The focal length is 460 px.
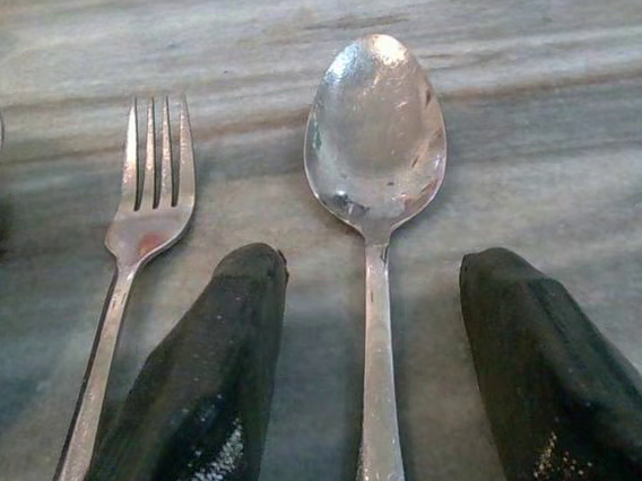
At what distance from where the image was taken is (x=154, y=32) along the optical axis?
21.5cm

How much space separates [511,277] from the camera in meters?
0.082

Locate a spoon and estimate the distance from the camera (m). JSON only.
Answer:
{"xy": [376, 181], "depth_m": 0.127}

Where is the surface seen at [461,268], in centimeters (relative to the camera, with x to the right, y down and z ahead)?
(3.2, 0.6, 10.4)

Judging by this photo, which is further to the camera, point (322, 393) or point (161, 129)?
point (161, 129)

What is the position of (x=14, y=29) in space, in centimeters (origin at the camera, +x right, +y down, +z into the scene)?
(-15.7, -10.8, 23.9)

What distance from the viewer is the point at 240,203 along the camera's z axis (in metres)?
0.131

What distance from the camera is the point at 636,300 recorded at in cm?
9.8

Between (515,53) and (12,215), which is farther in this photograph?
(515,53)

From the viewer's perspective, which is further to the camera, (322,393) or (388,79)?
(388,79)

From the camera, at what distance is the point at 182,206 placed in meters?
0.127

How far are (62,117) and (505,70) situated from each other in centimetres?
16.2

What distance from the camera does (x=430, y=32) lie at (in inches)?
7.21

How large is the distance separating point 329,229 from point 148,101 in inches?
3.70

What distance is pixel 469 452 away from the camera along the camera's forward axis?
81 millimetres

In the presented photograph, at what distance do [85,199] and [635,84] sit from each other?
178 mm

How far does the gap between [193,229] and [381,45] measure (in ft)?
0.249

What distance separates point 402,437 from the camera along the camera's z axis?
8.5cm
